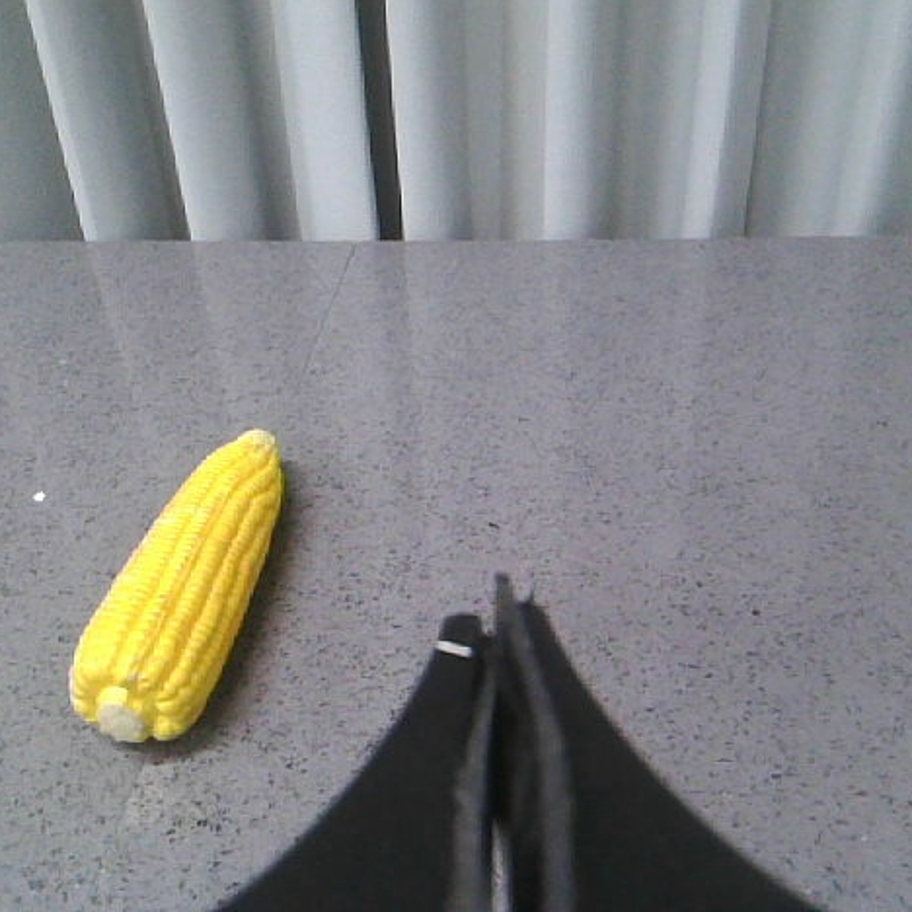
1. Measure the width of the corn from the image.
0.049 meters
